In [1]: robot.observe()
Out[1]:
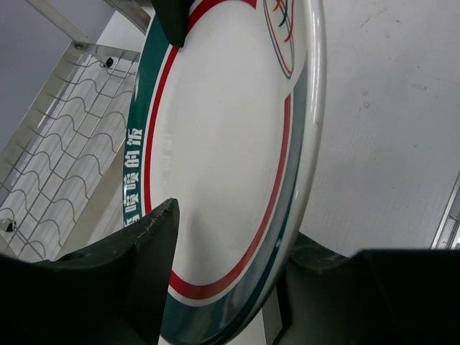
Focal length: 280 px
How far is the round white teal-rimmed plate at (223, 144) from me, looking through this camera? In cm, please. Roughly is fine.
15
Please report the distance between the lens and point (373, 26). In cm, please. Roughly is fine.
34
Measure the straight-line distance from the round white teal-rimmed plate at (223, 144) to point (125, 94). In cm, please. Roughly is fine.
35
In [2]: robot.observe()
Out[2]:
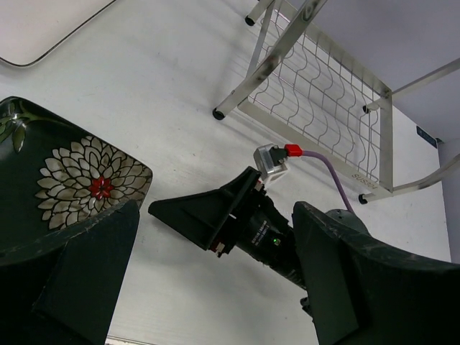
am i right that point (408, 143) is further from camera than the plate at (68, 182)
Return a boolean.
true
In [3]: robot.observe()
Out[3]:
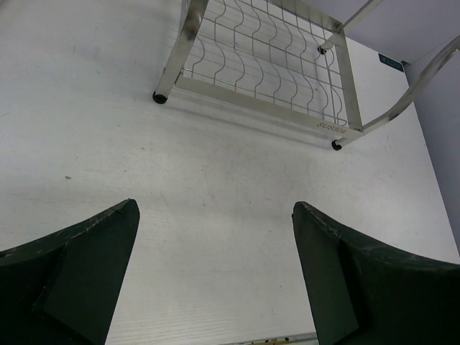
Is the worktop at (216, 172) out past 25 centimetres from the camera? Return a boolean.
true
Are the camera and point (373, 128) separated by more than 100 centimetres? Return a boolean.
false
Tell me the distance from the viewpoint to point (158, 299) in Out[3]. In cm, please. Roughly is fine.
36
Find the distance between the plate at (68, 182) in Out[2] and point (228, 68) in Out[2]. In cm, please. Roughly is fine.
35
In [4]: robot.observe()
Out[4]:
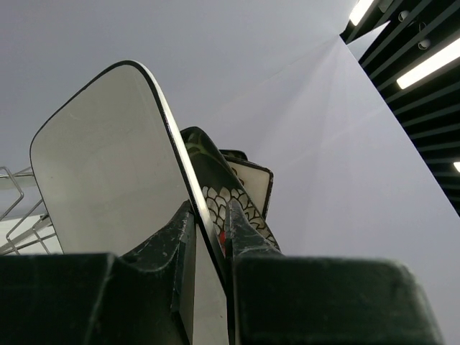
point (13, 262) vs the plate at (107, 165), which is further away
plate at (107, 165)
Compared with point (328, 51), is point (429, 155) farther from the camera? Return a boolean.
true
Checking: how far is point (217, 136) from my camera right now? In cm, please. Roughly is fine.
85
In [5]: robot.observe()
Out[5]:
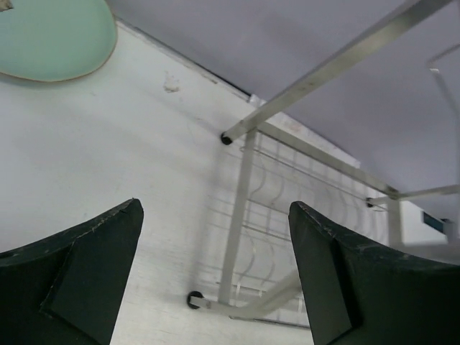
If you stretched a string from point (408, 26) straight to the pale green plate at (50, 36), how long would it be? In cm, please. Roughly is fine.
43
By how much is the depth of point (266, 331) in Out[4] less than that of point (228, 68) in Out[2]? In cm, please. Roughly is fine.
50
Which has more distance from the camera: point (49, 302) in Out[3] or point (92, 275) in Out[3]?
point (92, 275) in Out[3]
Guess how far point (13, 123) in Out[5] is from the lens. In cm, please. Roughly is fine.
34
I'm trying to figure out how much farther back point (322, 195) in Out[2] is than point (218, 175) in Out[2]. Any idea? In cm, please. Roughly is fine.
11
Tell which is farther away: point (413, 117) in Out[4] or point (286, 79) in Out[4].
point (413, 117) in Out[4]
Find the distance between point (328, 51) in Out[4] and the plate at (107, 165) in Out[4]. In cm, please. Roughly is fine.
81
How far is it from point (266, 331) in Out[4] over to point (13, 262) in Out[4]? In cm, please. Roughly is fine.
3
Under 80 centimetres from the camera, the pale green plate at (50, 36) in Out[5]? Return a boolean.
true
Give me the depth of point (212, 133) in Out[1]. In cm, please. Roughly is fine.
16
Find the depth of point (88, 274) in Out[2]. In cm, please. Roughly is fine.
10
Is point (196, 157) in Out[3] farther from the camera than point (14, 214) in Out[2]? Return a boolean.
true
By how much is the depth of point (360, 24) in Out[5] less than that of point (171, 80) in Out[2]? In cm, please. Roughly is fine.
9
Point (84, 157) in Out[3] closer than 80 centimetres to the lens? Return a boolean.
true
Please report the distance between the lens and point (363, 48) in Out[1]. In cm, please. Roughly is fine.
34
